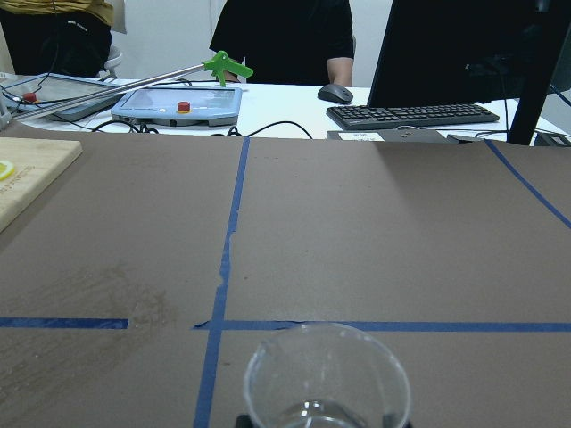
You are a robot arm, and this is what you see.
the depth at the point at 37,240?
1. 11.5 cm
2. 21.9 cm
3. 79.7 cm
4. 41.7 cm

4

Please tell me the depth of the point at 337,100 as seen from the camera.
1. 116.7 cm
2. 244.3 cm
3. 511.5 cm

1

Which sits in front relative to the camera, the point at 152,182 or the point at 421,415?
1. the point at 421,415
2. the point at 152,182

1

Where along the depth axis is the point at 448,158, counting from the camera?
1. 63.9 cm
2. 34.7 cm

1

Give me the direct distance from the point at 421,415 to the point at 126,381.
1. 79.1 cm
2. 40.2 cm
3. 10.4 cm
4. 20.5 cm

4

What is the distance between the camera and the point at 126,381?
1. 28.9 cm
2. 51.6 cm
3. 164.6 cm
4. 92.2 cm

1

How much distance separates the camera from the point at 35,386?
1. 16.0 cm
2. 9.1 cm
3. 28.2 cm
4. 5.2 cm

3

